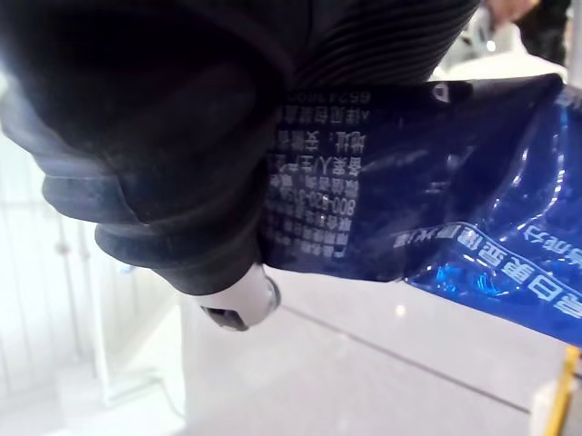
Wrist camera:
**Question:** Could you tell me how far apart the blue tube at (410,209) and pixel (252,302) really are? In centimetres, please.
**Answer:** 7.2cm

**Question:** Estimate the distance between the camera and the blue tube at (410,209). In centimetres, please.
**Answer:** 9.3cm

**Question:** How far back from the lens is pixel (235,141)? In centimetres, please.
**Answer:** 6.7cm

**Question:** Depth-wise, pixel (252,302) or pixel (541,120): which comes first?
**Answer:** pixel (541,120)

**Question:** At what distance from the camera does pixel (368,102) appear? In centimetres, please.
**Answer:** 8.8cm

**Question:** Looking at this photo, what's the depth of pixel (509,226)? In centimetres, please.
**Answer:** 8.6cm

